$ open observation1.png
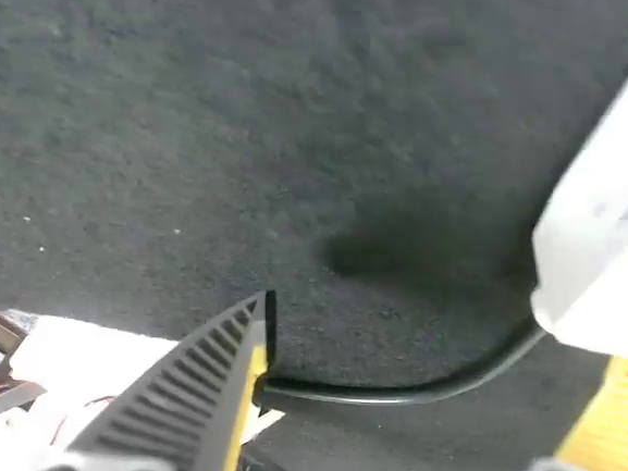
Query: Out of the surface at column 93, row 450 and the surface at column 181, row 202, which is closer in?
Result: Should be the surface at column 93, row 450.
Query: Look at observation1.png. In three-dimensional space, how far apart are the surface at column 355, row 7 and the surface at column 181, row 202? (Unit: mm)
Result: Just about 67 mm.
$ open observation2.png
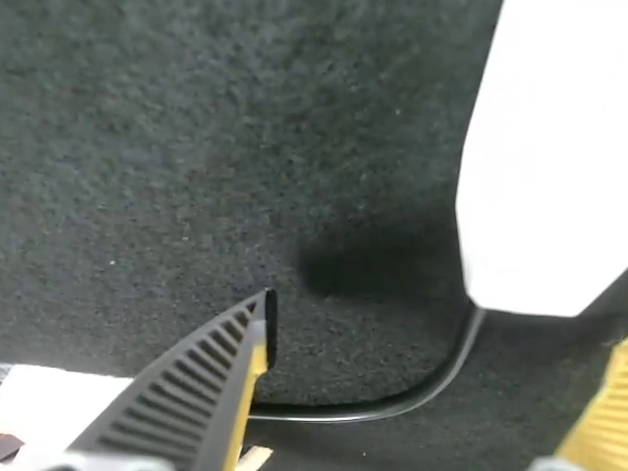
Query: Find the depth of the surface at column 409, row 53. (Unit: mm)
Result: Somewhere near 83 mm.
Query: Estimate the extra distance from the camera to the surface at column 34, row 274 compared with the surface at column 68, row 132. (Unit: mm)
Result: Estimated 38 mm.
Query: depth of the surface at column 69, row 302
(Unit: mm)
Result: About 153 mm from the camera.
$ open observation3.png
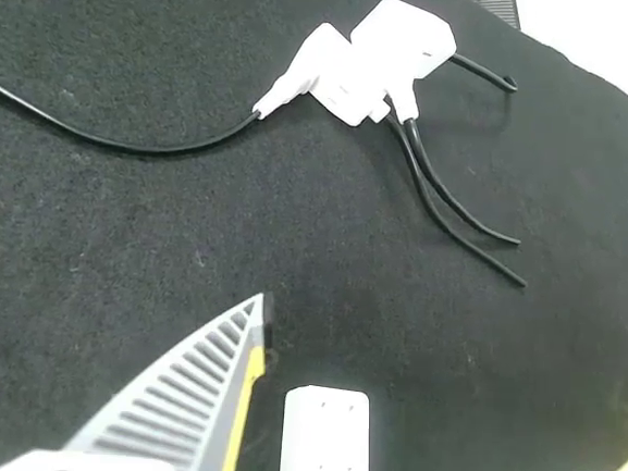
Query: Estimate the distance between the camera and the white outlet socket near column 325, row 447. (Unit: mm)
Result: Close to 185 mm.
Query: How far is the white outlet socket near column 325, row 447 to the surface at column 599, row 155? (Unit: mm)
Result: 325 mm or so.
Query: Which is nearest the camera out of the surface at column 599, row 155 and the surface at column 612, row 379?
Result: That's the surface at column 612, row 379.
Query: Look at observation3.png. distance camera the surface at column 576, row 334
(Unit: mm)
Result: 298 mm or so.
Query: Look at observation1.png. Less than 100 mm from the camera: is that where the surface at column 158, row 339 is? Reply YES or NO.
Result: NO
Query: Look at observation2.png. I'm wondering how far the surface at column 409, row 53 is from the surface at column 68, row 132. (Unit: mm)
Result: Close to 75 mm.
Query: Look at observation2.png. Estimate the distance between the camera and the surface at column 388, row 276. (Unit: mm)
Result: The camera is 122 mm from the surface at column 388, row 276.
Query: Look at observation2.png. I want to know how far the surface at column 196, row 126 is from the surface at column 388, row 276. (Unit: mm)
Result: 57 mm
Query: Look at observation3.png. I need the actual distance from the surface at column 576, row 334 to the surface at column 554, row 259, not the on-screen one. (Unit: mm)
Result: That's roughly 47 mm.
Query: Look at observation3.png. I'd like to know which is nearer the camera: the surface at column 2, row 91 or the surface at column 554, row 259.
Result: I'd say the surface at column 2, row 91.
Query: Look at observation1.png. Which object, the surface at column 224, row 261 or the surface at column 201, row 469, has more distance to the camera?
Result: The more distant is the surface at column 224, row 261.
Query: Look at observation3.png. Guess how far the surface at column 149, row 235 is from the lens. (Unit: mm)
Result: I'd estimate 201 mm.
